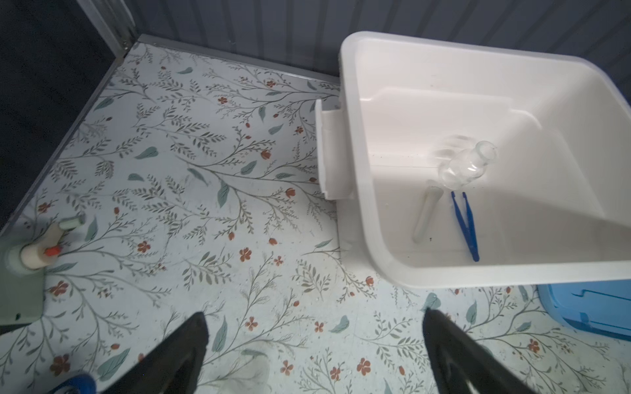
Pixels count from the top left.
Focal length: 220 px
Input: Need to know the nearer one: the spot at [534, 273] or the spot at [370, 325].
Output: The spot at [534, 273]
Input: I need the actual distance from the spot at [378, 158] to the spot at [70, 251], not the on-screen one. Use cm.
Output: 44 cm
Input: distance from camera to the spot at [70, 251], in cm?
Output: 27 cm
